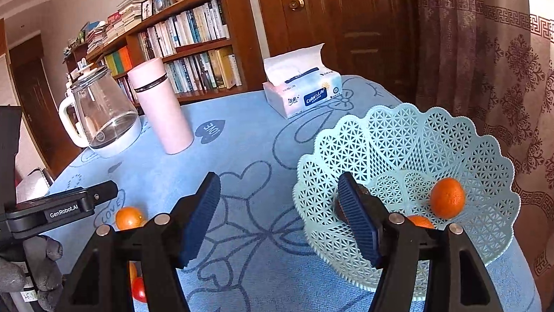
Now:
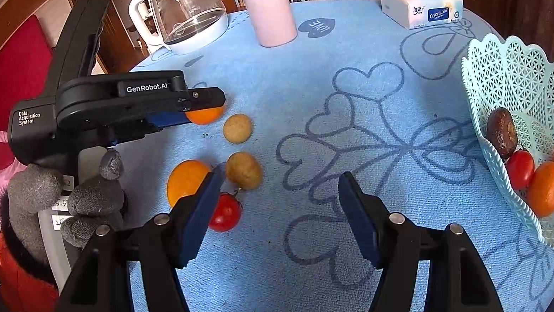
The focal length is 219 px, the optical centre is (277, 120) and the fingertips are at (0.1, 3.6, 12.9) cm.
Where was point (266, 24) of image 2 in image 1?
[166, 134]
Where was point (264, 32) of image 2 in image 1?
[165, 141]
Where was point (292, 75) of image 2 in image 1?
[184, 182]
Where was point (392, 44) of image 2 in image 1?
[267, 140]
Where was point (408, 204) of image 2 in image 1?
[268, 275]
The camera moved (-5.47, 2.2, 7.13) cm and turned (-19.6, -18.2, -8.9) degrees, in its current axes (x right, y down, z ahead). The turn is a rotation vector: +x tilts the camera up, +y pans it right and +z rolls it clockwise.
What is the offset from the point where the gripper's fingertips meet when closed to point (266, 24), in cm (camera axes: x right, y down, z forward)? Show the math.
In image 1: (166, 134)
Lens distortion: too large to triangulate
Depth by eye ~ 29.5 cm
Right of the camera ~ -1.6 cm
Down from the camera ~ -13.9 cm
From the fingertips = (right, down, depth) - fingertips = (-1.6, -13.9, 29.5) - (0.1, 3.6, 12.9) = (-1.7, -17.5, 16.6) cm
If I closed now, would that point be between the fingertips? no
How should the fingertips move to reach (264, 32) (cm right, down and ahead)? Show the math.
In image 1: (165, 141)
Lens distortion: too large to triangulate
Depth by eye ~ 30.5 cm
Right of the camera ~ -2.0 cm
Down from the camera ~ -13.0 cm
From the fingertips = (right, down, depth) - fingertips = (-2.0, -13.0, 30.5) - (0.1, 3.6, 12.9) = (-2.1, -16.6, 17.6) cm
If I closed now, would that point be between the fingertips? no
